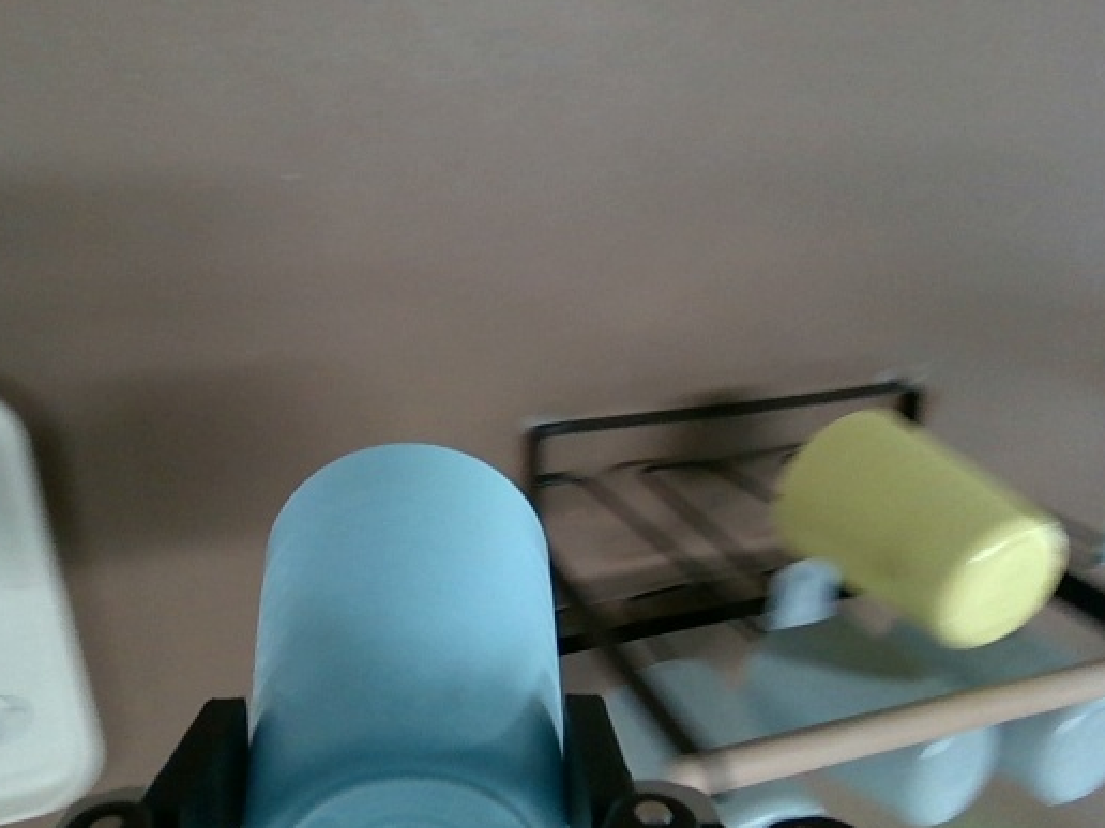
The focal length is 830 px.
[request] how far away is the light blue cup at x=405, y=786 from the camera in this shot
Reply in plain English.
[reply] The camera is 5.3 inches from the light blue cup at x=405, y=786.
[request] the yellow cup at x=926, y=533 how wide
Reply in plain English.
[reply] roughly 2.5 inches
